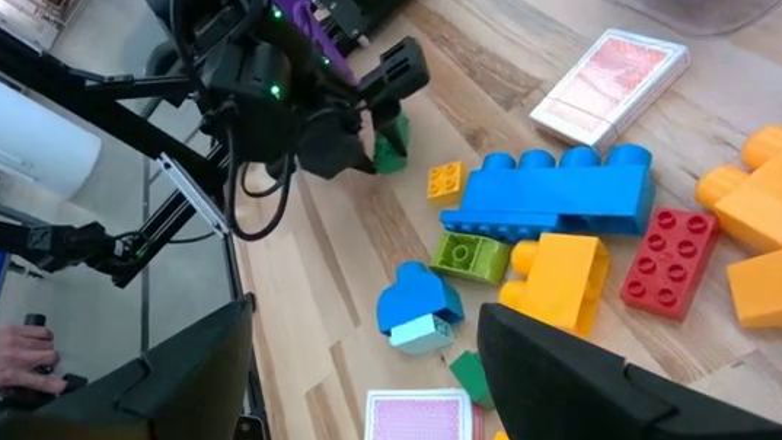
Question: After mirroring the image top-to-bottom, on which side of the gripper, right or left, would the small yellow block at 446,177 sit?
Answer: Right.

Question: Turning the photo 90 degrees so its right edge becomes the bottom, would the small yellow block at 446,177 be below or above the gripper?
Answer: Below.

